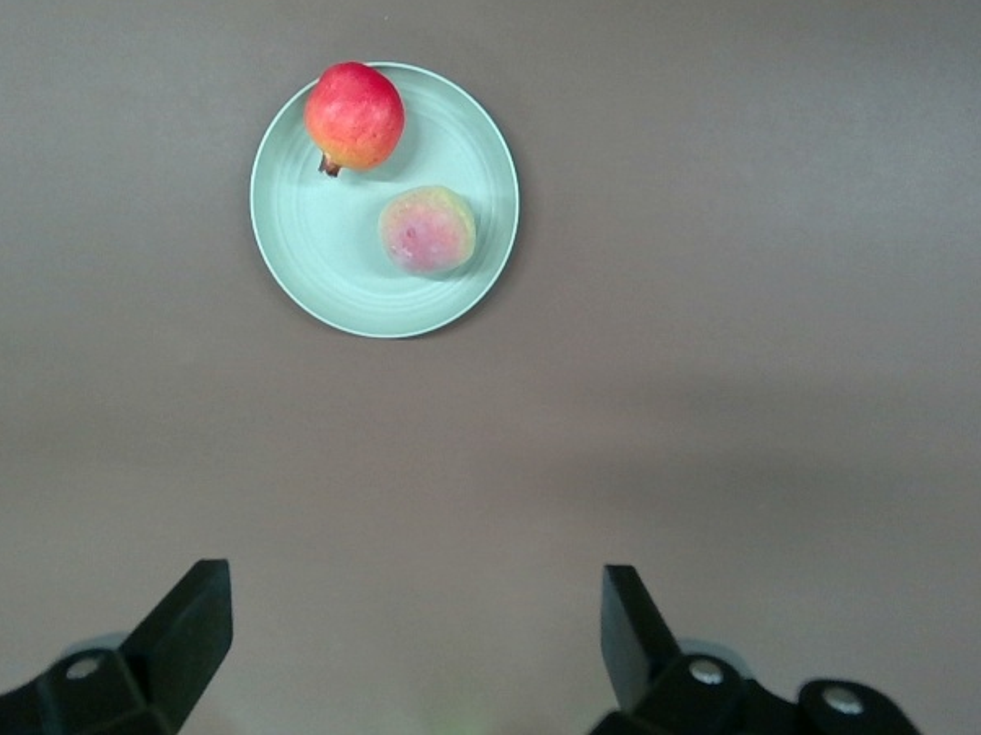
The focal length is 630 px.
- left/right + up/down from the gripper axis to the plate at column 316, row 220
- left 114 mm and up 124 mm
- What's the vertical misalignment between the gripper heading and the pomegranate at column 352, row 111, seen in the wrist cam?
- up 198 mm
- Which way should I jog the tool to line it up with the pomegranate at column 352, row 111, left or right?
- left
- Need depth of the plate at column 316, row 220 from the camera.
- 552 mm
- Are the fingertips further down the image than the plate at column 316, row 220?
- yes
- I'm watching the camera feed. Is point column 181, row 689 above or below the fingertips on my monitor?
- below
